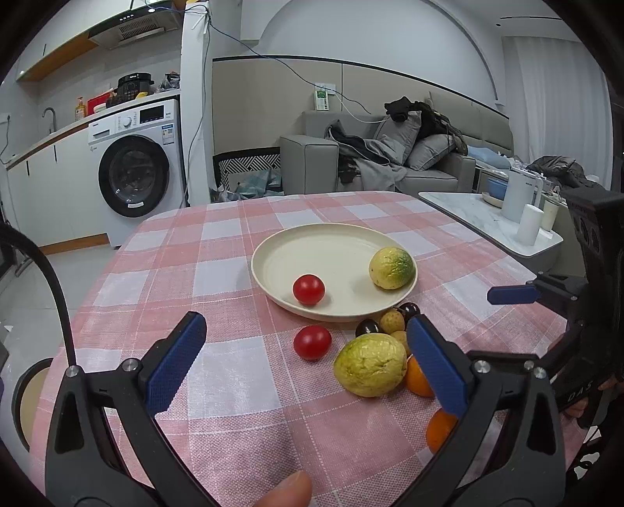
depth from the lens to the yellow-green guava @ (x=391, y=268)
24.1 centimeters
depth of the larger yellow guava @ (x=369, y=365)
13.7 centimeters
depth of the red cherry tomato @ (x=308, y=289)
23.3 centimeters
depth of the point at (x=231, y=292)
26.6 centimeters
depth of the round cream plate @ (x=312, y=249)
34.2 centimeters
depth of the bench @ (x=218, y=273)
29.9 centimeters
